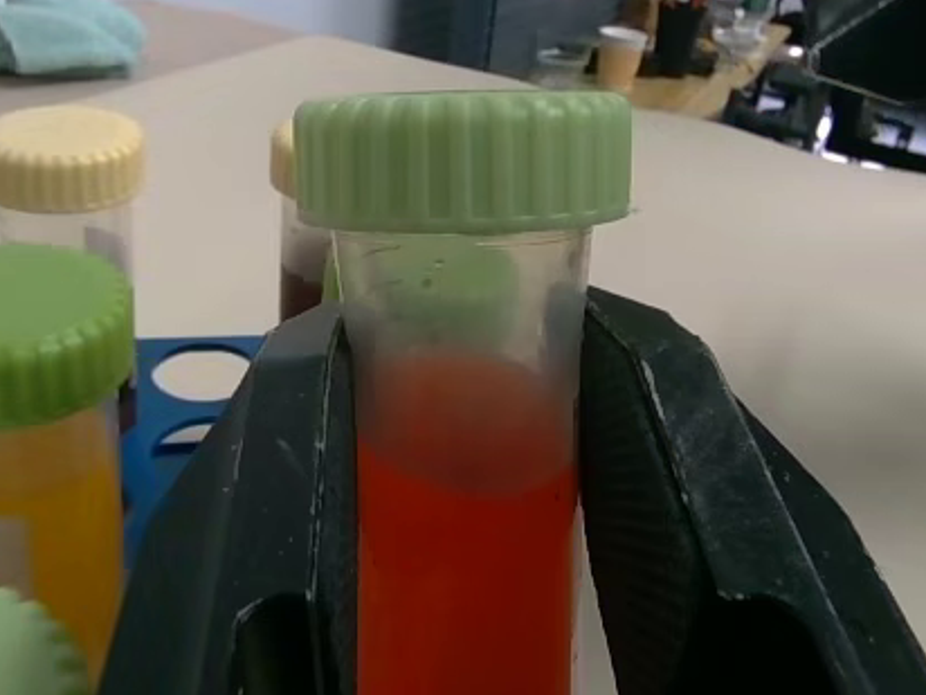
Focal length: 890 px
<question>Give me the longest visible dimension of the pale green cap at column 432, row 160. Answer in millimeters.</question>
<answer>Around 30 mm long.</answer>
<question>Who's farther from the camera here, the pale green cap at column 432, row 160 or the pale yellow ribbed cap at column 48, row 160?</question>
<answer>The pale yellow ribbed cap sits farther back.</answer>
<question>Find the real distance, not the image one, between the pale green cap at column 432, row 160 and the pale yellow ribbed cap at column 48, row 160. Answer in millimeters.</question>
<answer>About 115 mm apart.</answer>
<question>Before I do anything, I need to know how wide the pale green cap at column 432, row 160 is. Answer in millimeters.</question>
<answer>Just about 12 mm.</answer>
